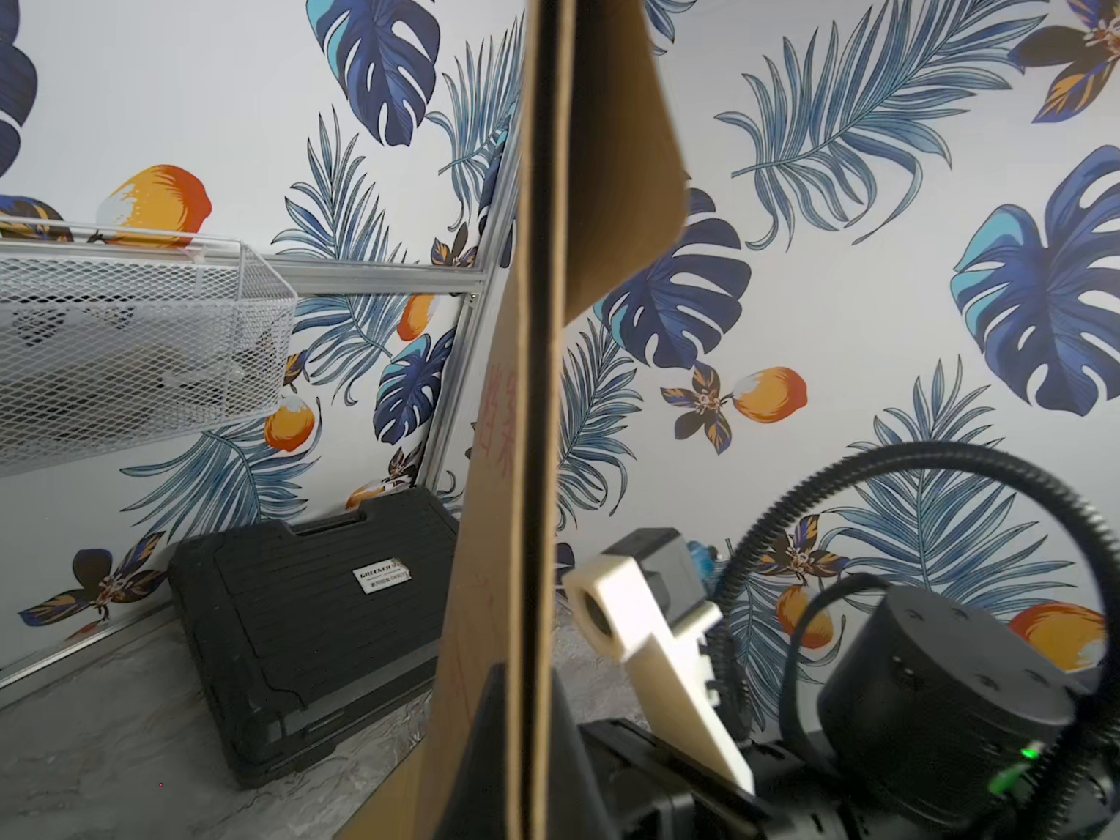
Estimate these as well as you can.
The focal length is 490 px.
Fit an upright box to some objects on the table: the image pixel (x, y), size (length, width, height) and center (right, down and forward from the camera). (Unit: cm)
- black plastic tool case: [301, 638], [34.8, 27.2, 7.5], [-26.0, 22.6, 61.2] cm

